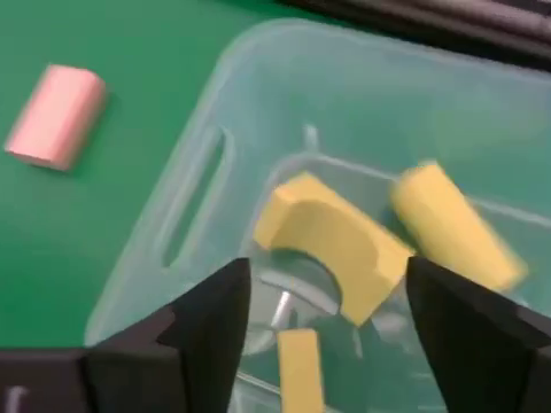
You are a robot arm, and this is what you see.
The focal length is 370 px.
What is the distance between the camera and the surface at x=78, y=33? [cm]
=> 26.0 cm.
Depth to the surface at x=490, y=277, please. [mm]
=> 144 mm.
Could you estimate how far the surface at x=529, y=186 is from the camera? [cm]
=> 16.3 cm.
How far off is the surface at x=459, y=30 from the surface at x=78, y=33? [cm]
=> 24.7 cm.
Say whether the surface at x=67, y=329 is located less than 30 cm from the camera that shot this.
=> Yes.
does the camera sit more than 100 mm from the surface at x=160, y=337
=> No.
